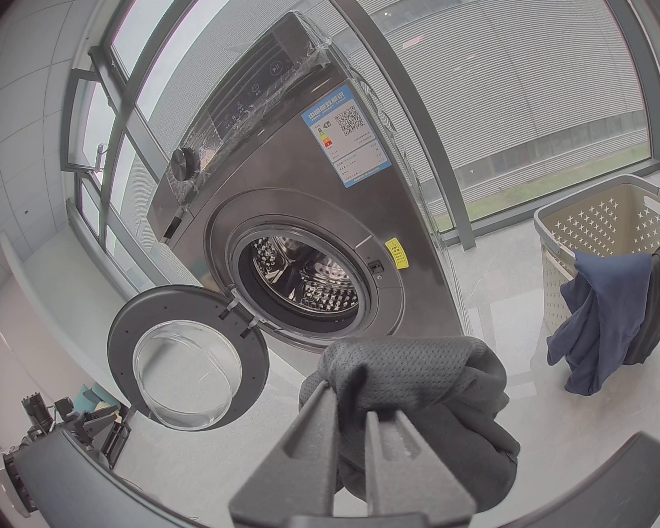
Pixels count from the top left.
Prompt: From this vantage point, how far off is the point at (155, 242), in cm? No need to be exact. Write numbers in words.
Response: One hundred ninety-seven centimetres

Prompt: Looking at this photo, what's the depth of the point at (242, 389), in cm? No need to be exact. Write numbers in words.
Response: Fifty-four centimetres

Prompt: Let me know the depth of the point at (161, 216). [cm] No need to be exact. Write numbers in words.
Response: Forty-two centimetres

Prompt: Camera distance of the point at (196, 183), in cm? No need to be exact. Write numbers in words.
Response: Thirty-three centimetres

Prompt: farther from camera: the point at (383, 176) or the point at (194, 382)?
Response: The point at (194, 382)

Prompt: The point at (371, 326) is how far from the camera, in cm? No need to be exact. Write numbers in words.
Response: Forty-four centimetres

